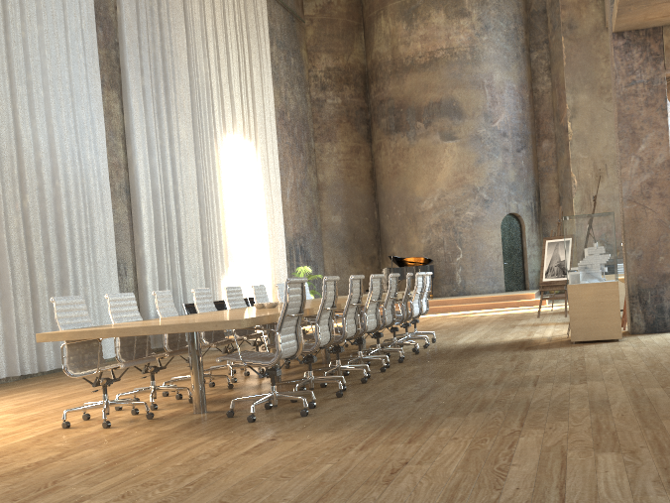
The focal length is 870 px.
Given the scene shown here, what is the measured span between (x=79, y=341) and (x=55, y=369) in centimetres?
636

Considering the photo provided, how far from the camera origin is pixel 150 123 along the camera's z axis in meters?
15.8

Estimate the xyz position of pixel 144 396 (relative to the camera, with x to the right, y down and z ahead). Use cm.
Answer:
(-188, 143, 853)

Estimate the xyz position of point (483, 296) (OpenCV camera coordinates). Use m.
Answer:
(3.94, 1.19, 23.07)

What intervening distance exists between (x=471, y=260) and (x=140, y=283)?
12348mm

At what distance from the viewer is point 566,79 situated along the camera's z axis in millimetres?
18155

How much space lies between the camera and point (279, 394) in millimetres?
6503

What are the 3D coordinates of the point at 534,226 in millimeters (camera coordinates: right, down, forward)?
(5947, -725, 25942)

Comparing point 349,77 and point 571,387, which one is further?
point 349,77

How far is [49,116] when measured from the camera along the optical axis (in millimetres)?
12764

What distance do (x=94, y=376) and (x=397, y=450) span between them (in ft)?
24.6

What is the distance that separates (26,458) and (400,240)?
21.1m

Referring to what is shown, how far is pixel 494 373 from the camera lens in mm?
8065

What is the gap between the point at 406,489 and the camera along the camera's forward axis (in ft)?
12.6

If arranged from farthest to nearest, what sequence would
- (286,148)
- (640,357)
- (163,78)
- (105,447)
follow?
(286,148), (163,78), (640,357), (105,447)

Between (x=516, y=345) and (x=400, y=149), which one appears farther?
(x=400, y=149)

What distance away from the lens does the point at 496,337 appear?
12.5 metres

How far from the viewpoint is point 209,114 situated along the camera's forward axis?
60.7ft

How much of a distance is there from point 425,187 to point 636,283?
575 inches

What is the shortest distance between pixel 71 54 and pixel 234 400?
28.8ft

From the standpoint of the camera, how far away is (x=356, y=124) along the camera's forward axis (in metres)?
27.2

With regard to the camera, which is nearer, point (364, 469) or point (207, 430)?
point (364, 469)

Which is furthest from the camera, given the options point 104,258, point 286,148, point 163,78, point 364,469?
point 286,148
